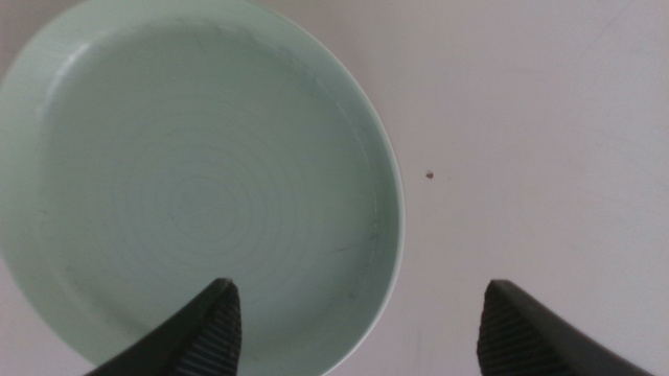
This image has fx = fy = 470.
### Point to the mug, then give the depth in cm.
Not in the image

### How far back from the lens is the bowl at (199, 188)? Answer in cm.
22.2

